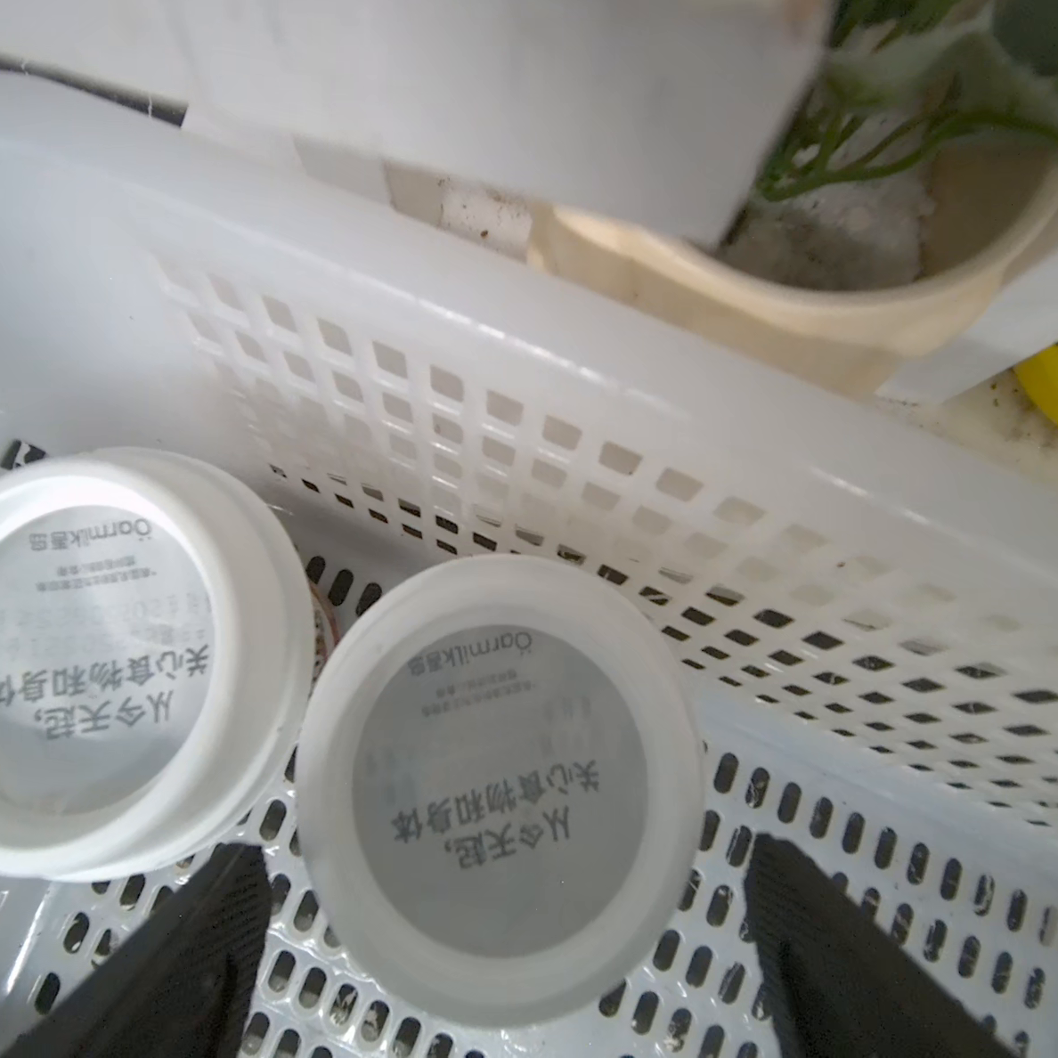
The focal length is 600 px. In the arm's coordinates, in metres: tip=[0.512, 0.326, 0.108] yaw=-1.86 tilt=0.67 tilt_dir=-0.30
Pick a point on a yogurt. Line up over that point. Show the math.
Yogurt: at (501, 730)
Where the gripper would land: (512, 860)
Gap right in the picture ≈ -0.002 m
Gap up in the picture ≈ 0.019 m
Picture right, in the arm's axes = (cos(yaw), sin(yaw)) = (cos(-1.86), sin(-1.86)) = (-0.285, -0.958)
Picture up, in the arm's axes = (-sin(yaw), cos(yaw)) = (0.958, -0.285)
Move = gap right × picture right + gap up × picture up = -0.002 × (-0.285, -0.958) + 0.019 × (0.958, -0.285) = (0.019, -0.003) m
New position = tip + move = (0.512, 0.326) + (0.019, -0.003) = (0.531, 0.323) m
Length of the move = √(0.019² + (-0.003)²) = 0.019 m
Lined up to begin with (within 0.02 m)? 0.019 < 0.02, so yes
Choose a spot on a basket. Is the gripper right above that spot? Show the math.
Basket: at (96, 200)
Where the gripper would land: (512, 860)
Gap right in the picture ≈ -0.068 m
Gap up in the picture ≈ 0.098 m
Picture right, in the arm's axes = (cos(yaw), sin(yaw)) = (cos(-1.86), sin(-1.86)) = (-0.285, -0.958)
Picture up, in the arm's axes = (-sin(yaw), cos(yaw)) = (0.958, -0.285)
Move = gap right × picture right + gap up × picture up = -0.068 × (-0.285, -0.958) + 0.098 × (0.958, -0.285) = (0.113, 0.037) m
New position = tip + move = (0.512, 0.326) + (0.113, 0.037) = (0.625, 0.363) m
Length of the move = √(0.113² + 0.037²) = 0.119 m
Lined up (within 0.02 m)? 0.119 ≥ 0.02, so no
